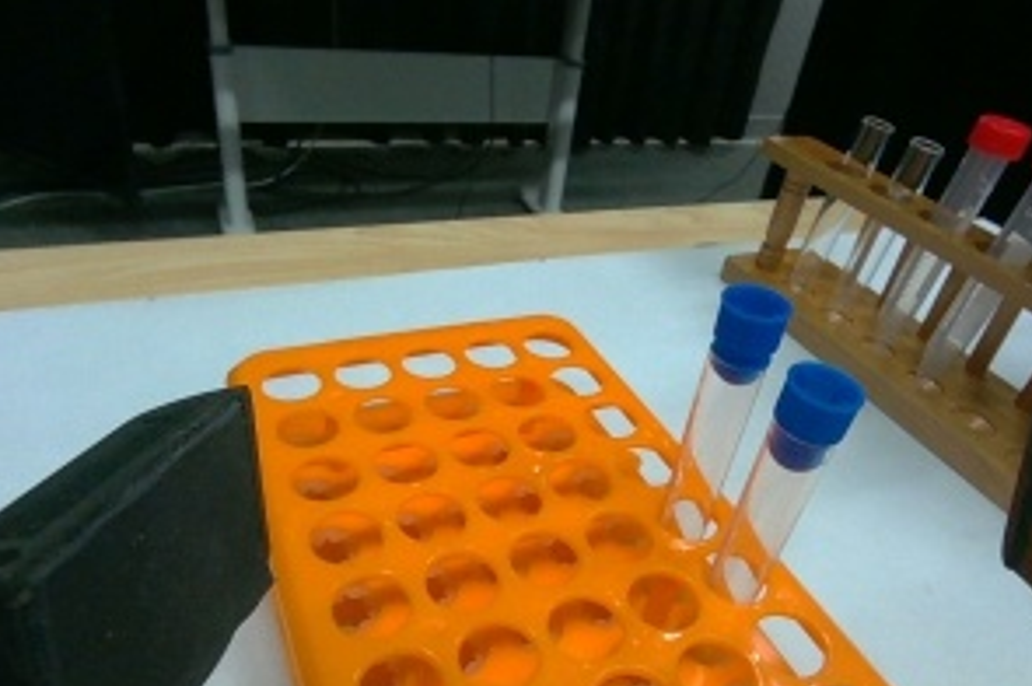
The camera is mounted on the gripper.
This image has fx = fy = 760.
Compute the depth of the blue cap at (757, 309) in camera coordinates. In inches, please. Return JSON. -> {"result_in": 6.9}
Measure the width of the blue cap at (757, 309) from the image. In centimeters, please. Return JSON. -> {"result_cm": 1.6}
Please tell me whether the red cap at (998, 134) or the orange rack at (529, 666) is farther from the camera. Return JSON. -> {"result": "red cap"}
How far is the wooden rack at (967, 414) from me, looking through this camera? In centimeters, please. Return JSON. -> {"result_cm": 34.8}
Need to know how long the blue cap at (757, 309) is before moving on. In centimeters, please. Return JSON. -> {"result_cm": 2.3}
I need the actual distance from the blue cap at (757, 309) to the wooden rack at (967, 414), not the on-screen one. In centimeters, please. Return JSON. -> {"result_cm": 22.4}
